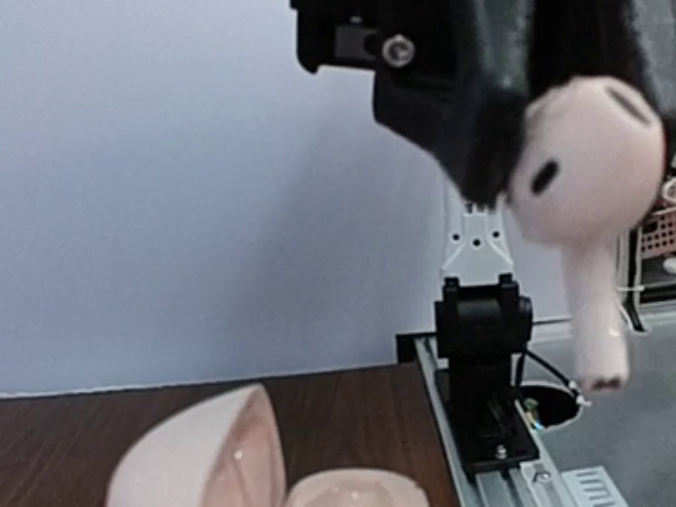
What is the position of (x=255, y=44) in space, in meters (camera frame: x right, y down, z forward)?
(-0.099, -0.252, 0.704)

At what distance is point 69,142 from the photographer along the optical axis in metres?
0.731

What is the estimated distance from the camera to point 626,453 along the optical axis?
18.78 inches

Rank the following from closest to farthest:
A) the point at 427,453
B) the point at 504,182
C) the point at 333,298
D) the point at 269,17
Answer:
the point at 504,182 → the point at 427,453 → the point at 269,17 → the point at 333,298

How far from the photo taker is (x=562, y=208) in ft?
0.186

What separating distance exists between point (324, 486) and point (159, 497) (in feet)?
0.096

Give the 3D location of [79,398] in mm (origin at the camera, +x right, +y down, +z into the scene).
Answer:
(-337, 184, 728)

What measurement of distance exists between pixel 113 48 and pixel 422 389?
0.556 meters

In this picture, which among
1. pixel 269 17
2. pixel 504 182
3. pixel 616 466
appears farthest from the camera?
pixel 269 17

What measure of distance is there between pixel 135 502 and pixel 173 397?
686 mm

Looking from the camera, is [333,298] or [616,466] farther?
[333,298]

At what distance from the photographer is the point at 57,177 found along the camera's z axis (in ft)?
2.431

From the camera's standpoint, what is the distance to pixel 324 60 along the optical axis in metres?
0.148

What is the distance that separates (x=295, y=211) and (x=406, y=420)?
0.295 m

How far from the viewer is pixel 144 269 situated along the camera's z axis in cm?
76.9

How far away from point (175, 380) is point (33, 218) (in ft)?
0.967

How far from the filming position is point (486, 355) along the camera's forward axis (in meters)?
0.540

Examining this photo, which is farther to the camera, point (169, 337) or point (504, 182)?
point (169, 337)

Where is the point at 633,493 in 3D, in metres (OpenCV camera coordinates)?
(0.236, 0.188, 0.421)

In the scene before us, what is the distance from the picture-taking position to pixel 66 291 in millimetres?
776

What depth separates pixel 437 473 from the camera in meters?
0.502

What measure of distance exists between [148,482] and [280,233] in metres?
0.695

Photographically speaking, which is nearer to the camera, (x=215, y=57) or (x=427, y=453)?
(x=427, y=453)
